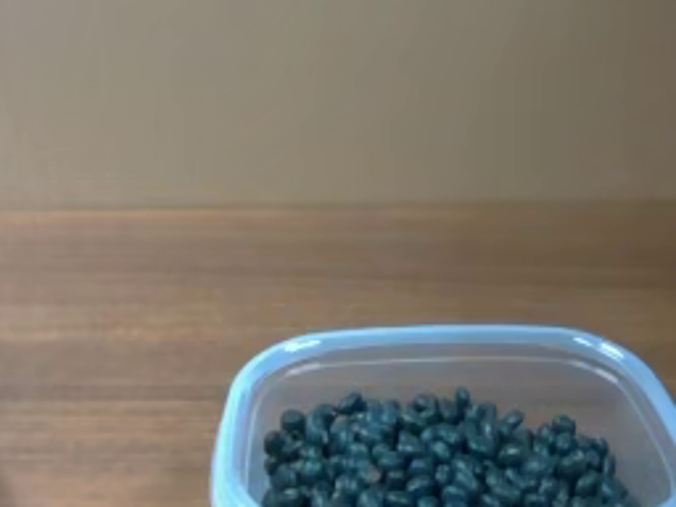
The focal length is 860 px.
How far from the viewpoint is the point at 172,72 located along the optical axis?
1.961 feet

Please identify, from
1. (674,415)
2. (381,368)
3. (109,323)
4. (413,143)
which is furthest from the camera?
(413,143)

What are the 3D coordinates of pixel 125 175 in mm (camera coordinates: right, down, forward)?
(-154, -57, 632)

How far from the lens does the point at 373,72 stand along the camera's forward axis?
0.60m

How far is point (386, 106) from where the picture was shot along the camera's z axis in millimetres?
610

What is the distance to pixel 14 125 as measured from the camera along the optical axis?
0.61 metres

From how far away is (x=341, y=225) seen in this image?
607 mm

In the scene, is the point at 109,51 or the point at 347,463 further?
the point at 109,51

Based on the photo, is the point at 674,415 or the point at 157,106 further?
the point at 157,106

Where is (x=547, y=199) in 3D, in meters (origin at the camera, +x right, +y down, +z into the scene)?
(0.160, -0.041, 0.643)

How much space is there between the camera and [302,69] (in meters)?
0.60

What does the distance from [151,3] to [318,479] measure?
0.38 metres

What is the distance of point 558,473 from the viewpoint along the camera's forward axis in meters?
0.31

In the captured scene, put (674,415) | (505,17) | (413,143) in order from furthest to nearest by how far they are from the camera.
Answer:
1. (413,143)
2. (505,17)
3. (674,415)

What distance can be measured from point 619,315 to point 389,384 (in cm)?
20.8

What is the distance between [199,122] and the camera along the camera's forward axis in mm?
614

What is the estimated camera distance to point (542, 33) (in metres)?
0.59

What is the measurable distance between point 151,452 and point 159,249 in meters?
0.21

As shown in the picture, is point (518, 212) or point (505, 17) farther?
point (518, 212)

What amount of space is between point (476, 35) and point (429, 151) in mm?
91

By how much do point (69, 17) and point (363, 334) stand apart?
357mm

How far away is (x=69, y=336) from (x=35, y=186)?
192 mm

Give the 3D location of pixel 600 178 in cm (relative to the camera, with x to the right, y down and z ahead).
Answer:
(19.9, -5.7, 63.5)
